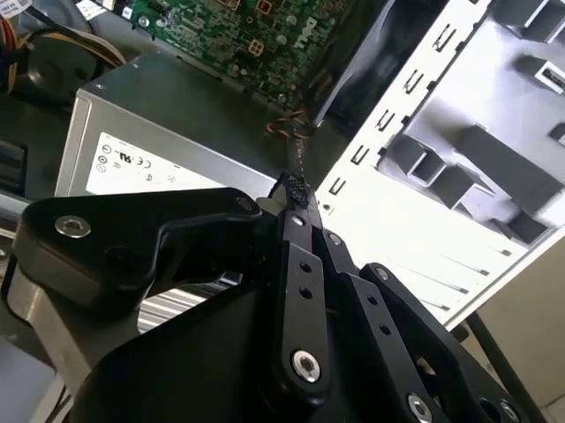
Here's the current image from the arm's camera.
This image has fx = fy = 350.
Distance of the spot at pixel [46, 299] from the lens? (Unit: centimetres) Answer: 6.7 cm
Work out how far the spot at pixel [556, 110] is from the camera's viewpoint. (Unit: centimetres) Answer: 35.0 cm
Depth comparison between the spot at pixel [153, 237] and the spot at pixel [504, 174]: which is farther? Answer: the spot at pixel [504, 174]
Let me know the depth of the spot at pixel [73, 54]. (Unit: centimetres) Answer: 30.8 cm
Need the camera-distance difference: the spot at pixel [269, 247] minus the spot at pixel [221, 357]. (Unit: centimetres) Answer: 4.3 cm
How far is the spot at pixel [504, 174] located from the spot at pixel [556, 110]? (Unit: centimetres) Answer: 12.0 cm
